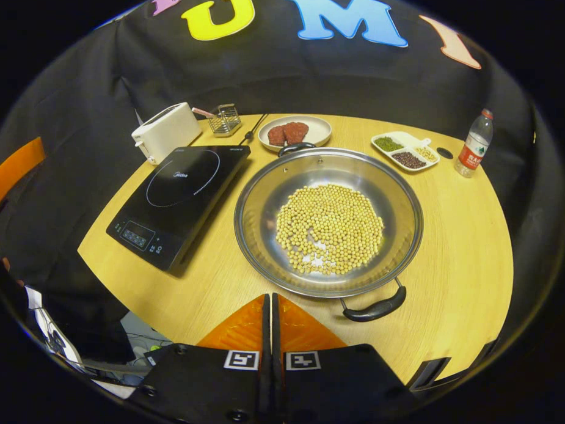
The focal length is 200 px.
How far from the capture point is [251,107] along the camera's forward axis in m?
0.667

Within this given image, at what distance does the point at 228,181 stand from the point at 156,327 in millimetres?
346

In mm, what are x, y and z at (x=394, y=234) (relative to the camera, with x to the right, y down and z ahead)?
(170, 38, 261)

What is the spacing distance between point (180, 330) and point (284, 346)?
260mm

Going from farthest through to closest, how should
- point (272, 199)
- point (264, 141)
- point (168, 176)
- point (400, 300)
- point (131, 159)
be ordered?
point (131, 159), point (264, 141), point (168, 176), point (272, 199), point (400, 300)

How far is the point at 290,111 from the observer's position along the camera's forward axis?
64.4 centimetres

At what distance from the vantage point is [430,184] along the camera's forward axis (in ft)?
1.124

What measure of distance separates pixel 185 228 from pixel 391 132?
1.911 ft

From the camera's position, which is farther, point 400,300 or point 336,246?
point 336,246

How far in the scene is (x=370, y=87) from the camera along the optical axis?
470 mm

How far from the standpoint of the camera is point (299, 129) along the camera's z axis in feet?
1.683

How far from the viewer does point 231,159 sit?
0.409 meters

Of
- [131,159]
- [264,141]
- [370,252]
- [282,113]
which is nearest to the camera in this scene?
[370,252]

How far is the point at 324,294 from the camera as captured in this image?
7.95 inches

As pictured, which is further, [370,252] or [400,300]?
[370,252]

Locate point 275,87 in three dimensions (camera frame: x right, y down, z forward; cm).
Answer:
(-1.7, -50.6, 56.9)

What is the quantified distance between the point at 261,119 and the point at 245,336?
2.353 feet

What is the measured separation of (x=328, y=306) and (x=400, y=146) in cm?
45.8

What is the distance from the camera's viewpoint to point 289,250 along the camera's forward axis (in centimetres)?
29.4

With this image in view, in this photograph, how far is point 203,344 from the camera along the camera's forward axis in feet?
0.234

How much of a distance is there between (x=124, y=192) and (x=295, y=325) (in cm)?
70.3

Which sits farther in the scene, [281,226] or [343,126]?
[343,126]

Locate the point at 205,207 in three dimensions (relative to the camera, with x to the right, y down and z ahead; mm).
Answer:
(-135, -10, 327)
